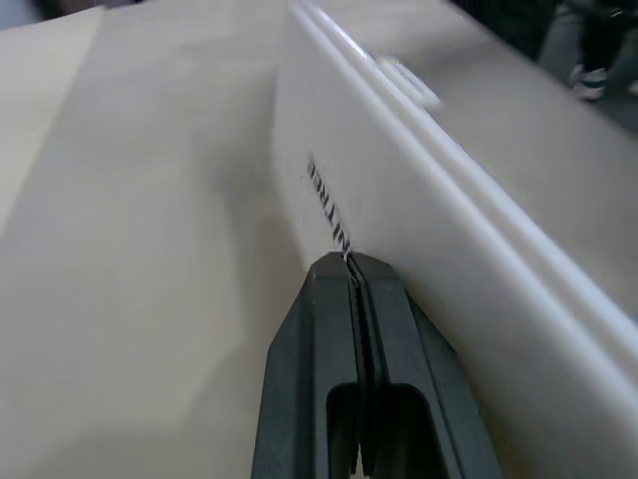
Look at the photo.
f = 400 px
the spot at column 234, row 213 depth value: 218 millimeters.
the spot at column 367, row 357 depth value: 64 millimeters.
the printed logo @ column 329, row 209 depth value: 118 millimeters.
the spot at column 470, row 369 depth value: 68 millimeters.
